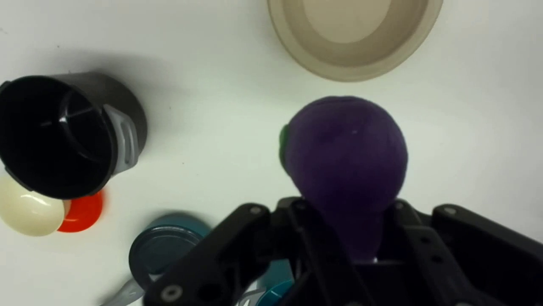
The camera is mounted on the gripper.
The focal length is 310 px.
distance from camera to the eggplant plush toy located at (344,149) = 12.4 cm
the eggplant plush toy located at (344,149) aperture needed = 4.7 cm
